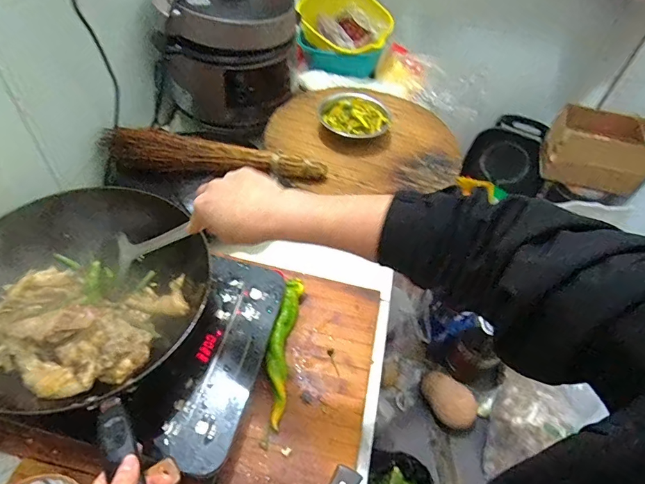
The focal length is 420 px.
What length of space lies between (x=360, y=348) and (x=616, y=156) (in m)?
1.098

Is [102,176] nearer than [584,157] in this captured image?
Yes

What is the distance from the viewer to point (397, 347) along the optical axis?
4.680 ft

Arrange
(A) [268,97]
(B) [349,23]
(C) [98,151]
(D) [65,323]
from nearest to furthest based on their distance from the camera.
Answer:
(D) [65,323] → (C) [98,151] → (A) [268,97] → (B) [349,23]

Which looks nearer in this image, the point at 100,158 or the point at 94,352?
the point at 94,352

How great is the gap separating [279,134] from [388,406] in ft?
2.662

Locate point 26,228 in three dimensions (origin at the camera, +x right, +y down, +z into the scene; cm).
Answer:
(-42.4, -1.9, 59.4)

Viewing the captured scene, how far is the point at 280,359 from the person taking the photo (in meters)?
0.592

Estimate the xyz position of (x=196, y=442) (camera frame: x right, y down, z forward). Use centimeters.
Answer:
(-14.9, 23.7, 49.2)

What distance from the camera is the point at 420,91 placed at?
112.0 centimetres

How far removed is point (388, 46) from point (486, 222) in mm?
985

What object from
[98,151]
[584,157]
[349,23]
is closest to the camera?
[98,151]

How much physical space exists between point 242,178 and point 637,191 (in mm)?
1299

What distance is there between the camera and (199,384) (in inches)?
21.22

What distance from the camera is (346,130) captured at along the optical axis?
0.850 m

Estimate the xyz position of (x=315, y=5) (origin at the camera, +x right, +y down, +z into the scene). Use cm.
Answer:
(-1.8, -65.5, 115.3)

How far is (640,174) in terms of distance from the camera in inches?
48.34

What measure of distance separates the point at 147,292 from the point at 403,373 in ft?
3.460

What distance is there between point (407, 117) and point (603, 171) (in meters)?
0.740

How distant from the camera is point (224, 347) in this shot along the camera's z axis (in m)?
0.574

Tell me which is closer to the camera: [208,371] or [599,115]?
[208,371]

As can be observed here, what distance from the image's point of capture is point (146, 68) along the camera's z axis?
33.32 inches

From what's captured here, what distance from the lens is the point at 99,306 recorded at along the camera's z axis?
0.541 metres
